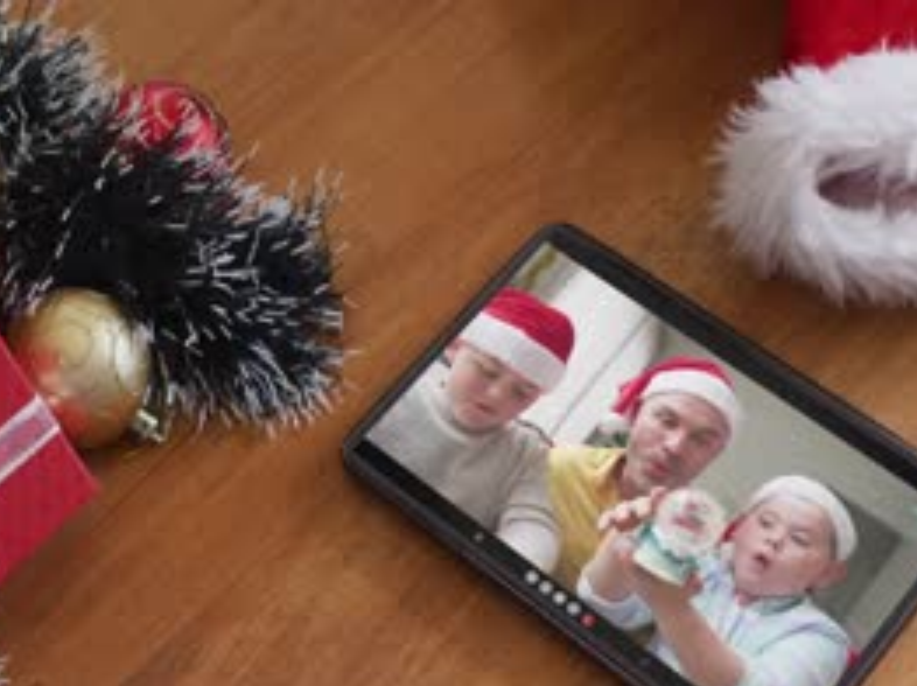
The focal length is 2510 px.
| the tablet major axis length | 23 centimetres |
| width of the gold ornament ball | 7 centimetres |
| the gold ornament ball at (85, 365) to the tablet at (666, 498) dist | 25 centimetres |
